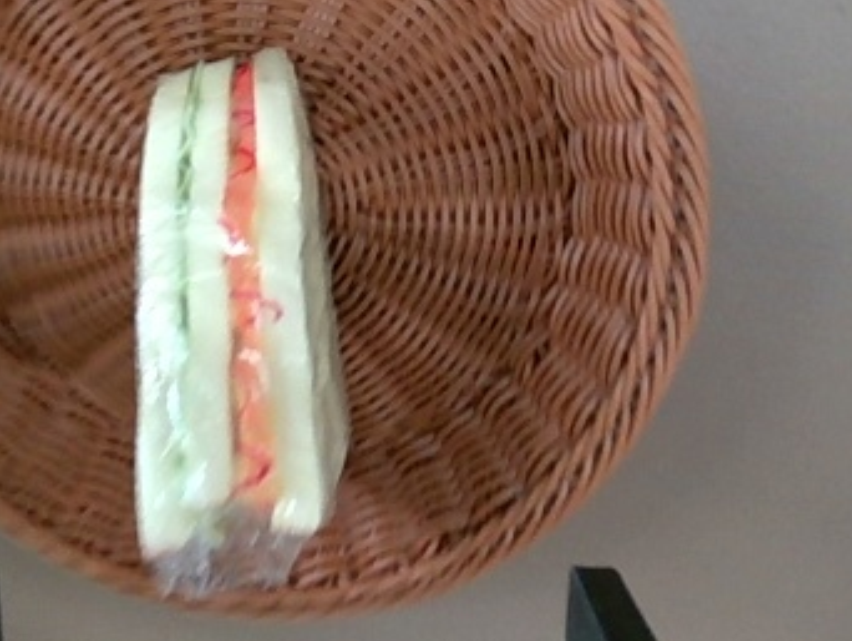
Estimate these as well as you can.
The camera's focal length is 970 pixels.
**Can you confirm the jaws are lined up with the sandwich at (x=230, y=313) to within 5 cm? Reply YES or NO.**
YES.

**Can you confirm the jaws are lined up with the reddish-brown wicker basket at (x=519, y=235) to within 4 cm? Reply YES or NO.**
NO.

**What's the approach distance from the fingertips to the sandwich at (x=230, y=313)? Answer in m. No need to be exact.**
0.11 m.

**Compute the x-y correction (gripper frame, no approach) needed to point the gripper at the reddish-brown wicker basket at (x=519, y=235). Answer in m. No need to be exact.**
0.07 m right, 0.04 m up.

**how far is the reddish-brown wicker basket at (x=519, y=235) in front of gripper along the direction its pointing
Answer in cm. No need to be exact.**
18 cm.

